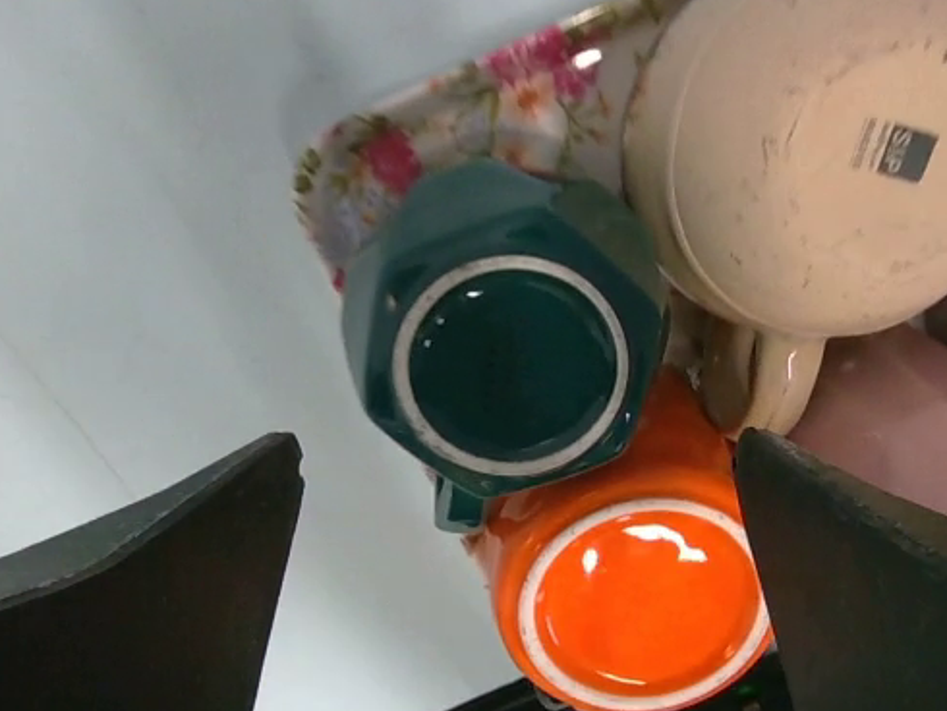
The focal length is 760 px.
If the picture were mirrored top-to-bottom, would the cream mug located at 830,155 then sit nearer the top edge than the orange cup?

no

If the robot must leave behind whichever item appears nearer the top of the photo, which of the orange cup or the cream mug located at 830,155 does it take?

the orange cup

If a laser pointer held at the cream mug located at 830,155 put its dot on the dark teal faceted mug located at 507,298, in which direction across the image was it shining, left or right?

left

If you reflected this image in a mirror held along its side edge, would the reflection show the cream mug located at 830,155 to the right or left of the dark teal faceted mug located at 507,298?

left

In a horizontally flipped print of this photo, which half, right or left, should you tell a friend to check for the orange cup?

left

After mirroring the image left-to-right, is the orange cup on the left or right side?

left

